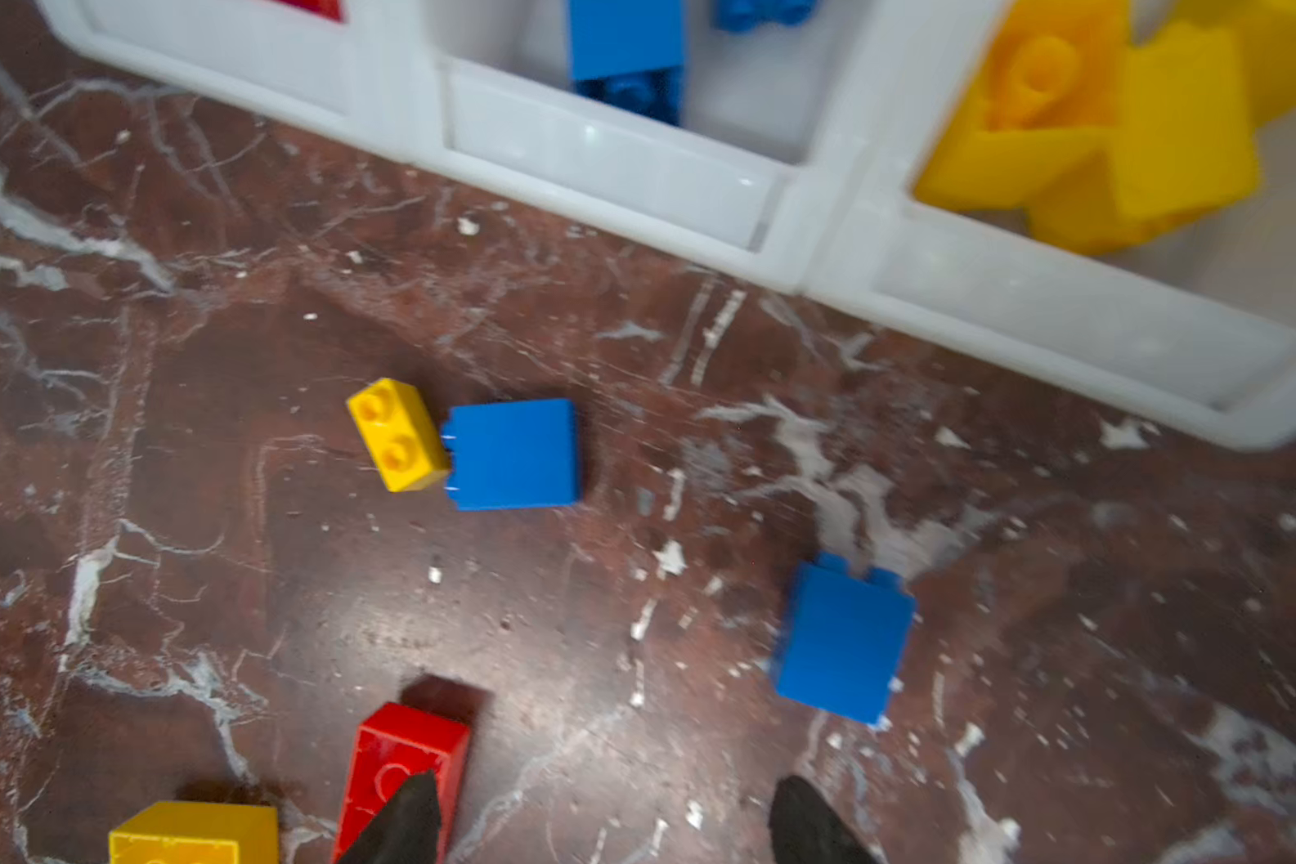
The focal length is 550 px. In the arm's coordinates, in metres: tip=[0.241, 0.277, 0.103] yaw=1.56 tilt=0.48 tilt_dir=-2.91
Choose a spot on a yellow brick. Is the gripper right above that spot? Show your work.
Yellow brick: pixel (195, 857)
Spot straight below the gripper: (638, 642)
Gap right in the picture ≈ -0.146 m
Gap up in the picture ≈ -0.067 m
Picture right, in the arm's axes = (cos(yaw), sin(yaw)) = (cos(1.56), sin(1.56)) = (0.011, 1.000)
Picture up, in the arm's axes = (-sin(yaw), cos(yaw)) = (-1.000, 0.011)
Move = gap right × picture right + gap up × picture up = -0.146 × (0.011, 1.000) + (-0.067) × (-1.000, 0.011) = (0.065, -0.147) m
Target = tip + move = (0.241, 0.277) + (0.065, -0.147) = (0.306, 0.130) m
Distance to move = √(0.065² + (-0.147)²) = 0.161 m
Lined up (within 0.02 m)? 0.161 ≥ 0.02, so no
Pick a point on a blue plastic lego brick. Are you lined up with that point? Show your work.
Blue plastic lego brick: pixel (511, 445)
Spot straight below the gripper: (638, 642)
Gap right in the picture ≈ -0.039 m
Gap up in the picture ≈ 0.062 m
Picture right, in the arm's axes = (cos(yaw), sin(yaw)) = (cos(1.56), sin(1.56)) = (0.011, 1.000)
Picture up, in the arm's axes = (-sin(yaw), cos(yaw)) = (-1.000, 0.011)
Move = gap right × picture right + gap up × picture up = -0.039 × (0.011, 1.000) + 0.062 × (-1.000, 0.011) = (-0.062, -0.038) m
Target = tip + move = (0.241, 0.277) + (-0.062, -0.038) = (0.179, 0.239) m
Distance to move = √((-0.062)² + (-0.038)²) = 0.073 m
Lined up (within 0.02 m)? 0.073 ≥ 0.02, so no
